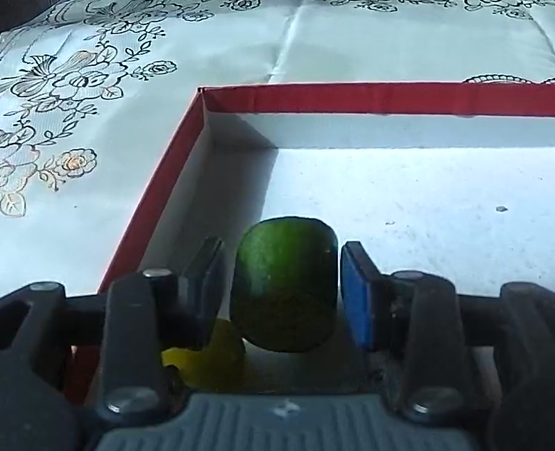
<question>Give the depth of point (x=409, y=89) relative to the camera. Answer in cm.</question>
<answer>23.1</answer>
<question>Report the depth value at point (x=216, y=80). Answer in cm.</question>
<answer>32.0</answer>
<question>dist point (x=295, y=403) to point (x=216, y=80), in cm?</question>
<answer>28.2</answer>
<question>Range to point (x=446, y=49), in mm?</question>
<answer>327</answer>
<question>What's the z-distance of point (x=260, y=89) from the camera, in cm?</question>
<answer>23.8</answer>
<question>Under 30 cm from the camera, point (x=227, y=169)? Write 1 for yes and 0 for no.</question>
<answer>1</answer>
